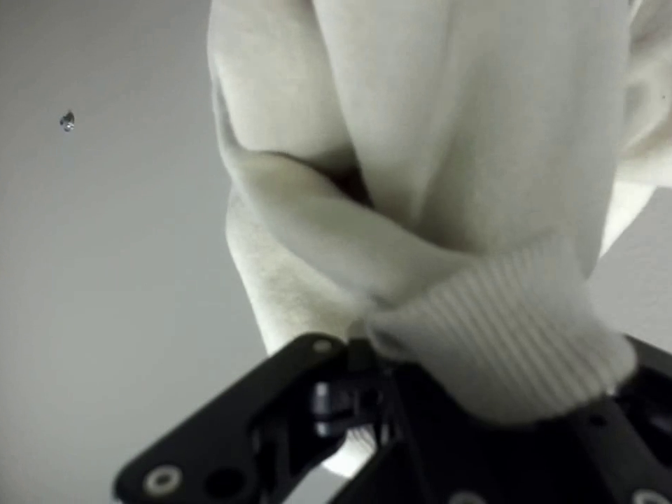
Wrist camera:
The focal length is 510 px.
<question>depth check: the spot at [432, 359] vs the spot at [171, 476], which is farther</question>
<answer>The spot at [432, 359].</answer>
<question>depth check: the spot at [315, 365] vs the spot at [226, 444], which is farther</question>
<answer>The spot at [315, 365].</answer>
<question>depth check: the spot at [204, 460] vs the spot at [474, 372], which is farther</question>
<answer>The spot at [474, 372].</answer>
